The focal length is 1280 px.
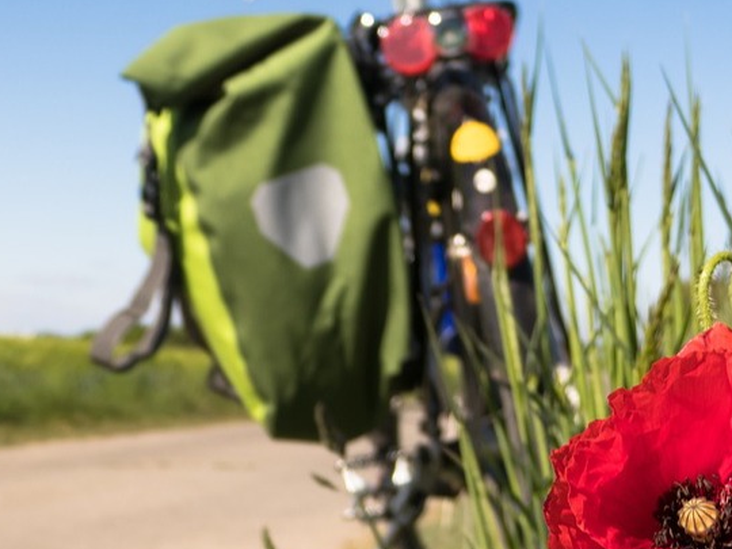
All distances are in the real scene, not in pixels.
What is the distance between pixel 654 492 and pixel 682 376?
64mm

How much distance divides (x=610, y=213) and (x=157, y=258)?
1539mm

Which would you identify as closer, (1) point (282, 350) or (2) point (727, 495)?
(2) point (727, 495)

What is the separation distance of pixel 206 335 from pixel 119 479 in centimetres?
472

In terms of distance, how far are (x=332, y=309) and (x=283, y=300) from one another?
96mm

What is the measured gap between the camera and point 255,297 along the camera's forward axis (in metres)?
2.35

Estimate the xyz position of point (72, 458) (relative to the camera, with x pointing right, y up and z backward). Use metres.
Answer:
(-1.87, -1.18, -8.14)

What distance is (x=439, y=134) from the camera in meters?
2.51

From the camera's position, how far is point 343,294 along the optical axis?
2380 mm

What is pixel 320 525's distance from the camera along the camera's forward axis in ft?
18.7

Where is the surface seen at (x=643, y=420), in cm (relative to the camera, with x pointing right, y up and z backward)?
(12, -6, -57)

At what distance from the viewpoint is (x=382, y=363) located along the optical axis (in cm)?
245

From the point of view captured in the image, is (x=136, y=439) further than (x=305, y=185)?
Yes

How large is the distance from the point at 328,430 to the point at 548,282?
0.47 m

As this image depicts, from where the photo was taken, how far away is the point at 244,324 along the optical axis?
2.36 meters

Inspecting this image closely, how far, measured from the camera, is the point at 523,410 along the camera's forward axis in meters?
1.19

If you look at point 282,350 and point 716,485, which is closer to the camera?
point 716,485

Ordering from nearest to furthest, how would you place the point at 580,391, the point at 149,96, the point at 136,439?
the point at 580,391 < the point at 149,96 < the point at 136,439

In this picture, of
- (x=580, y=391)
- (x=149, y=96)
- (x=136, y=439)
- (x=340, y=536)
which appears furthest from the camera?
(x=136, y=439)

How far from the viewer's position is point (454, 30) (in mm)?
2520

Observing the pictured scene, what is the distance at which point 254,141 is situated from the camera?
93.2 inches

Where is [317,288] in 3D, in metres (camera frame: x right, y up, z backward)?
(-0.09, -0.02, -2.38)

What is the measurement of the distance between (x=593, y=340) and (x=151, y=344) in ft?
4.94
